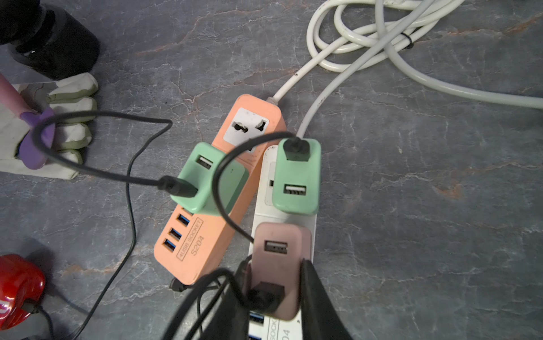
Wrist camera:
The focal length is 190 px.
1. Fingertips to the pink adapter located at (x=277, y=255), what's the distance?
Approx. 0.016 m
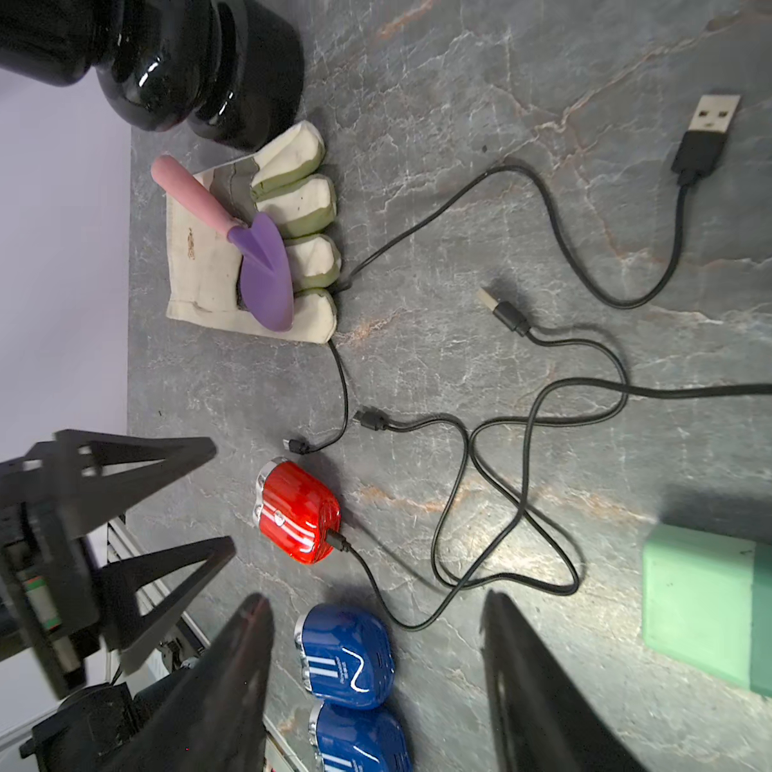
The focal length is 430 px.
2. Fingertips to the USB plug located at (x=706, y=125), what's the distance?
Approx. 0.198 m
